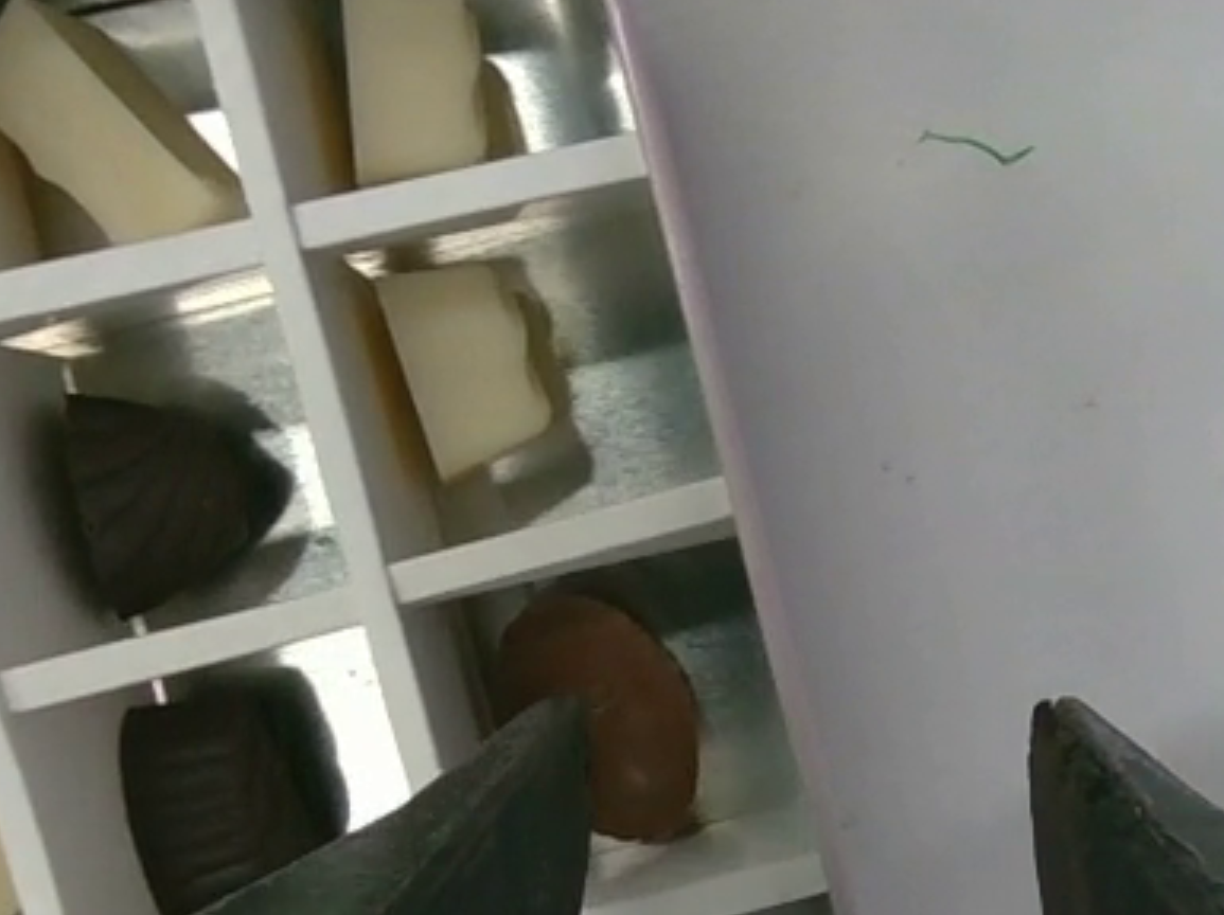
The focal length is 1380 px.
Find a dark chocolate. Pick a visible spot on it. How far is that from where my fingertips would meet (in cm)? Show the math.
Where the fingertips would meet: at (804, 725), depth ≈ 15.0 cm
Dark chocolate: at (176, 487), depth ≈ 17.8 cm
Forward = object depth - fingertip depth = 17.8 - 15.0 = 2.8 cm
Right of the fingertips ≈ -8.2 cm
Down from the fingertips ≈ -2.8 cm
Distance = sqrt(forward^2 + right^2 + down^2) = sqrt(2.8^2 + (-8.2)^2 + (-2.8)^2) = 9.1 cm
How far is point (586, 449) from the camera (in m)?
0.20
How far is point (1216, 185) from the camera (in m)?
0.21
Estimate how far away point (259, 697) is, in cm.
19.7
